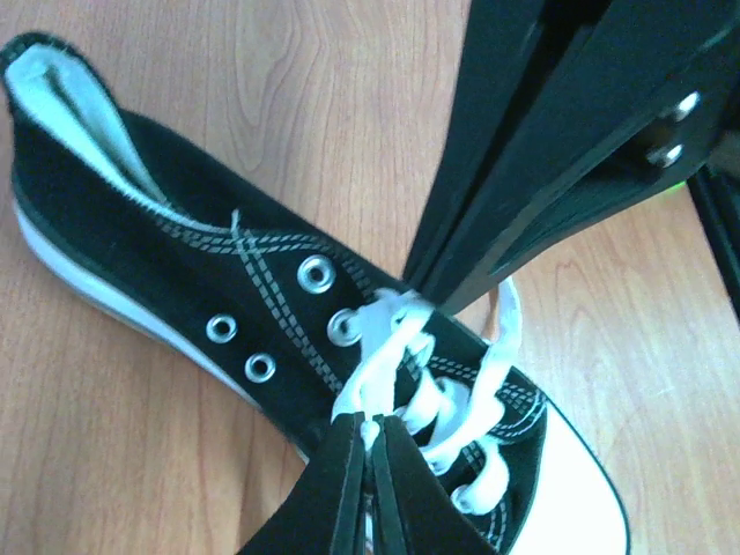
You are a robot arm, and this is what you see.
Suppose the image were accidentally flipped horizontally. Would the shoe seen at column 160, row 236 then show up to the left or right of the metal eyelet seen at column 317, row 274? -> right
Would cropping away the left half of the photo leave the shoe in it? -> no
